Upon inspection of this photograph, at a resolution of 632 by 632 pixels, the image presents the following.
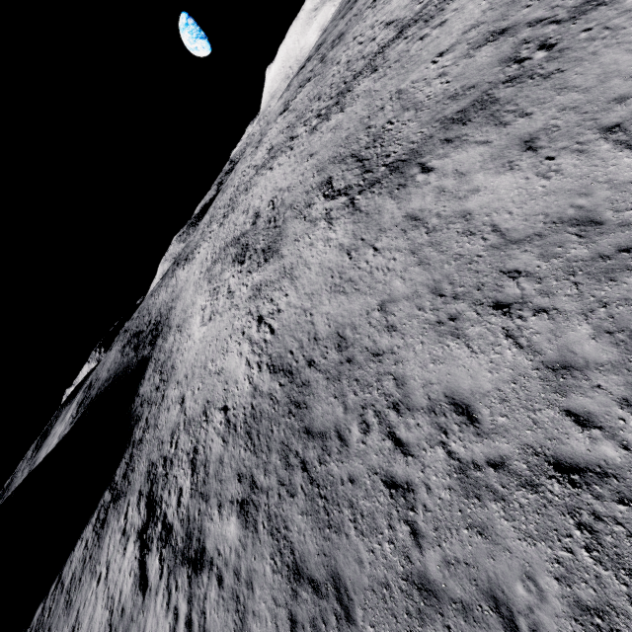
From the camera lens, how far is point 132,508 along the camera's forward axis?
2089 centimetres

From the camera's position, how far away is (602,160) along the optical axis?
28.2ft

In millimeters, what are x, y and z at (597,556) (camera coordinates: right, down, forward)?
(4914, 4191, 5508)

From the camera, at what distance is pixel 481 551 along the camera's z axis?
6.66 metres

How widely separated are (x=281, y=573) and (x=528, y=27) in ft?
74.8

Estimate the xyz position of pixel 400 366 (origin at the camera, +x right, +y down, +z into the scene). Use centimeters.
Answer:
(275, 166, 1029)

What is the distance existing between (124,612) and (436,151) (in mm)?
26221

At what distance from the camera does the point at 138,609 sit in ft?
48.0

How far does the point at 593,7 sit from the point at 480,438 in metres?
15.5

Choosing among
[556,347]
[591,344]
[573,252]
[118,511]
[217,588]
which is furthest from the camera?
[118,511]

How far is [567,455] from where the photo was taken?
21.0 ft

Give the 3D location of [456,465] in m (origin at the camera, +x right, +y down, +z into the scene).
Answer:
(3.46, 3.67, 7.76)

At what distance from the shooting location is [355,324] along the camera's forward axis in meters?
12.9

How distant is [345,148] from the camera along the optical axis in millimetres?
22562

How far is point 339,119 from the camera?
87.7ft

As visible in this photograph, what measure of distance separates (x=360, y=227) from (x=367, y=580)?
1375cm

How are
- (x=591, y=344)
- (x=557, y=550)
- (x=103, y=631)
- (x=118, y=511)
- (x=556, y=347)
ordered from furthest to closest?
1. (x=118, y=511)
2. (x=103, y=631)
3. (x=556, y=347)
4. (x=591, y=344)
5. (x=557, y=550)

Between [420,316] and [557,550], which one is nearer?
[557,550]

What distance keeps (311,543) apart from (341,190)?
18029 mm

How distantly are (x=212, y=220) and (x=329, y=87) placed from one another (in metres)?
36.5

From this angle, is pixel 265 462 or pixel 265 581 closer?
pixel 265 581

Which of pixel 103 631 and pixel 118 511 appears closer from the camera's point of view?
pixel 103 631

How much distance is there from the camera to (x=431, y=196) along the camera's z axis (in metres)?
13.1
